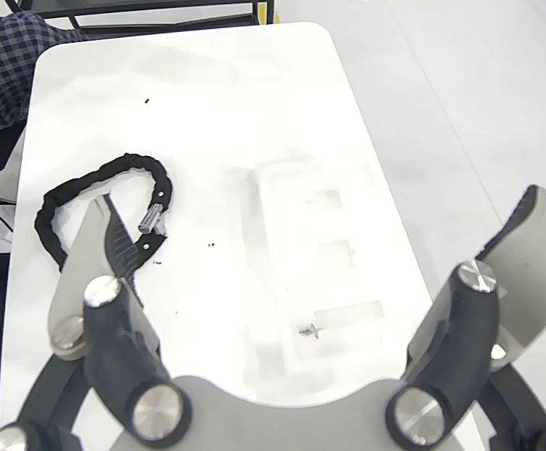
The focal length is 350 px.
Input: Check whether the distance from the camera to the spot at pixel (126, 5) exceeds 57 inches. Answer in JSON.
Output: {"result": false}
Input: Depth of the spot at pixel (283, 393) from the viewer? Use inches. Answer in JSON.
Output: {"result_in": 19.2}
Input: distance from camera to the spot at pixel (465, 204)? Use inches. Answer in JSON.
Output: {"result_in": 49.0}
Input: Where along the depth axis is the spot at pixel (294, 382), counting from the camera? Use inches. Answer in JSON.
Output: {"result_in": 19.4}
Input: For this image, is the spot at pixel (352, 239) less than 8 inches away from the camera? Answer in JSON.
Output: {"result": false}
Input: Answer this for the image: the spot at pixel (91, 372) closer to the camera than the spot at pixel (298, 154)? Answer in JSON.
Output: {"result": true}
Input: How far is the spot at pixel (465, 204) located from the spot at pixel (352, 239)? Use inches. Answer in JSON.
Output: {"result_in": 37.0}
